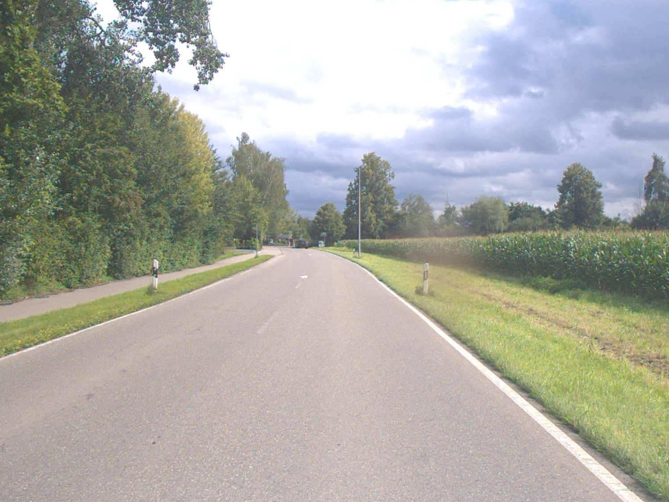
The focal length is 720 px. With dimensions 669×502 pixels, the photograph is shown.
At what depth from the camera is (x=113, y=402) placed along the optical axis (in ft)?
22.8

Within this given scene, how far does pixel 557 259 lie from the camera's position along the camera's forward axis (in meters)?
28.2

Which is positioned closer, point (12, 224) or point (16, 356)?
point (16, 356)

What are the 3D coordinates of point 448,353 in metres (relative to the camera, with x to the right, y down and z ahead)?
(1.59, 1.36, 10.00)

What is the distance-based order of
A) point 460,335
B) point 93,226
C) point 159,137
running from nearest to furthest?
point 460,335, point 93,226, point 159,137

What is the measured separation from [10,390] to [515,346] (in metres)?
6.47

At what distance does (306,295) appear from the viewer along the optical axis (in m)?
20.8

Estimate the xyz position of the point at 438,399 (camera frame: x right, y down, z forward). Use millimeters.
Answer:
(1017, 1387, 7022)

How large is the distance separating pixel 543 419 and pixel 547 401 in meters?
0.69

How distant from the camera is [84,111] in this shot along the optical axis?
27.4 m

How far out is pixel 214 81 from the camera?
30.5 m

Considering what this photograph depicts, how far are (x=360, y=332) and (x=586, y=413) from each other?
6203 mm

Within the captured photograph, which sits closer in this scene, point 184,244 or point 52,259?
point 52,259

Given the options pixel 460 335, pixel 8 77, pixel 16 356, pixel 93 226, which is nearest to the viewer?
pixel 16 356

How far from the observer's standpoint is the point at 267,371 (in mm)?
8619

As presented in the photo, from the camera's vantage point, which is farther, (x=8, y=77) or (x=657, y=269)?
(x=657, y=269)

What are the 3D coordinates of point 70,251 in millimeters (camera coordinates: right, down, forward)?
(-9969, 19, 27497)

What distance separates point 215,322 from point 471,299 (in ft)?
29.6

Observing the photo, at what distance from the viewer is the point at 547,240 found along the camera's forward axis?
2991 cm

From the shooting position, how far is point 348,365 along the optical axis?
8945 mm

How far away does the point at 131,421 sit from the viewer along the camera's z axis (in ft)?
20.6

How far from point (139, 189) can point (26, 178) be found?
403 inches

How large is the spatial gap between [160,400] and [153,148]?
29687mm
